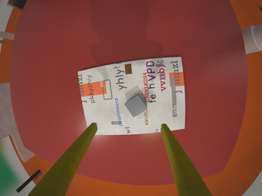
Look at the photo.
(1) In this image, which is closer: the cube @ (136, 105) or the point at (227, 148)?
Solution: cube @ (136, 105)
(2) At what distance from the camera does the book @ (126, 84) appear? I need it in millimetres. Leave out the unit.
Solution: 196
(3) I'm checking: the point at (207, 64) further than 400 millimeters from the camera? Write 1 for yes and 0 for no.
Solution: 0
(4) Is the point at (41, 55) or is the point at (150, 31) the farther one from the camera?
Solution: point at (41, 55)
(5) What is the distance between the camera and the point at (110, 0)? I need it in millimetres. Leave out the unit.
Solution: 179
